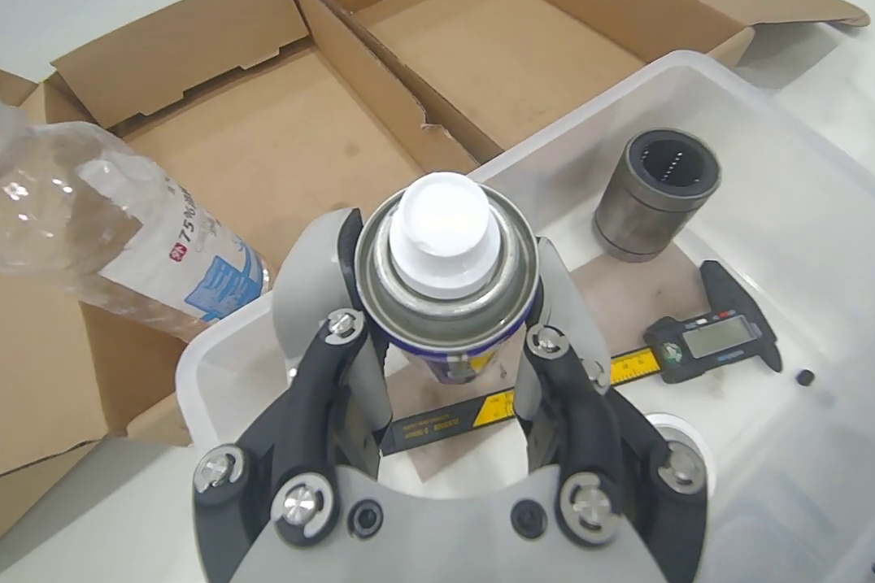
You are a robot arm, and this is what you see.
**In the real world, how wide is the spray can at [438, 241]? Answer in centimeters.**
about 5.0 cm

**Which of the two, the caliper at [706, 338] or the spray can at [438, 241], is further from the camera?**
the caliper

